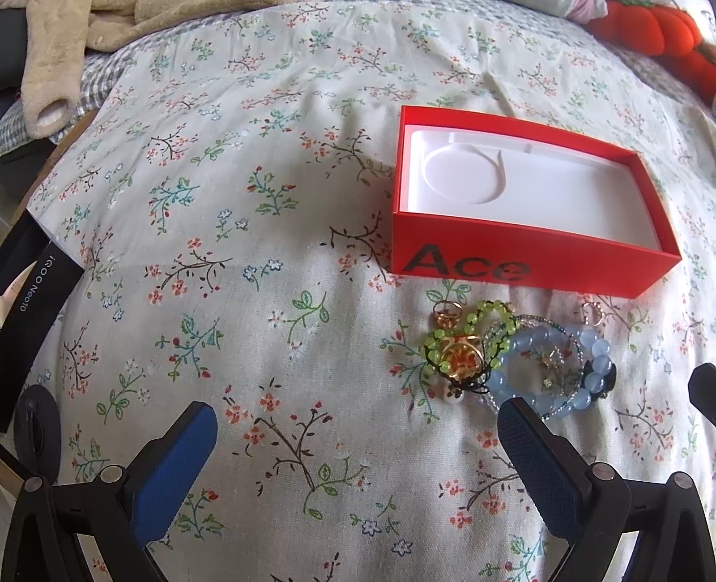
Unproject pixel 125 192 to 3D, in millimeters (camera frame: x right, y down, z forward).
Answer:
(-207, -97, 226)

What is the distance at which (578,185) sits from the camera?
17.0 centimetres

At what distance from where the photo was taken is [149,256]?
0.643ft

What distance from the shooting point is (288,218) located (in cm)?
20.6

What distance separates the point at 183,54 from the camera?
34.2 cm

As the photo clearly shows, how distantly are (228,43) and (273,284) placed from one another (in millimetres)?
410

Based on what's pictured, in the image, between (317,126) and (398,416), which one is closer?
(398,416)

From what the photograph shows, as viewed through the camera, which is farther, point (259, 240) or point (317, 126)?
point (317, 126)

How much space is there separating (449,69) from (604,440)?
394mm

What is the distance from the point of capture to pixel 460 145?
7.40 inches

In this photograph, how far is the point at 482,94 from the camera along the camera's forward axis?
0.912ft

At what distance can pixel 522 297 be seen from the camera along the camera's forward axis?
0.612 feet

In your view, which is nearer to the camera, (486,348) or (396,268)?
(486,348)

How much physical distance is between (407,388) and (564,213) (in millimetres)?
138

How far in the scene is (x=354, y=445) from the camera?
0.494ft

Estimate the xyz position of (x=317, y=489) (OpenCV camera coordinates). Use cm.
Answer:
(-2.0, 9.0, 13.9)

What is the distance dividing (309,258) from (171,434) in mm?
132
